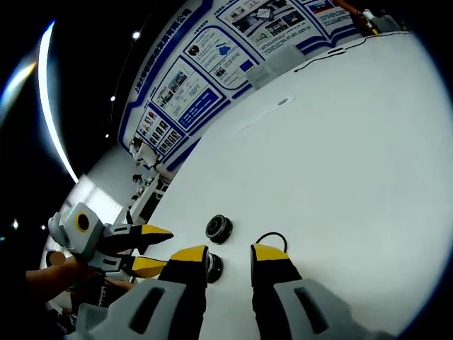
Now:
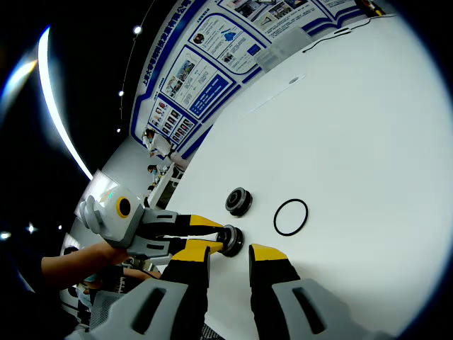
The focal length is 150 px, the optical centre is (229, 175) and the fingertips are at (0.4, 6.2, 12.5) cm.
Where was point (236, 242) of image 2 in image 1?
[215, 270]
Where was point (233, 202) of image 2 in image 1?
[213, 229]
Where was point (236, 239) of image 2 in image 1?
[214, 266]
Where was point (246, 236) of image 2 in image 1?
[226, 264]
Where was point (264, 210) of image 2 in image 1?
[244, 238]
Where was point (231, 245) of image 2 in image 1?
[210, 272]
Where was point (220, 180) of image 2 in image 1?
[202, 202]
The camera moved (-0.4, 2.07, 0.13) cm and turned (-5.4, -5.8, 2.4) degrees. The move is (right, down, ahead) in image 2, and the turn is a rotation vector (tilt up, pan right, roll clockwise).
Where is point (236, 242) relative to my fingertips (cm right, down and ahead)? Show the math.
Same point in image 1: (215, 270)
Lens distortion: too large to triangulate
Depth by eye: about 17.6 cm
Right of the camera: about 0.9 cm
Down from the camera: about 8.5 cm
Offset = (right, down, depth) - fingertips = (0.9, 8.5, 17.6) - (0.4, 6.2, 12.5) = (0.5, 2.3, 5.1) cm
Between the fingers? no
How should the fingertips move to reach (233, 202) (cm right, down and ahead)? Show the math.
Same point in image 1: (213, 229)
Lens distortion: too large to triangulate
Depth by eye: about 22.0 cm
Right of the camera = (x - centre x) * depth / focal length = (233 - 229) * 22.0 / 150 = 0.6 cm
Down from the camera = (y - centre y) * depth / focal length = (202 - 175) * 22.0 / 150 = 4.0 cm
Offset = (right, down, depth) - fingertips = (0.6, 4.0, 22.0) - (0.4, 6.2, 12.5) = (0.2, -2.2, 9.5) cm
Between the fingers? no
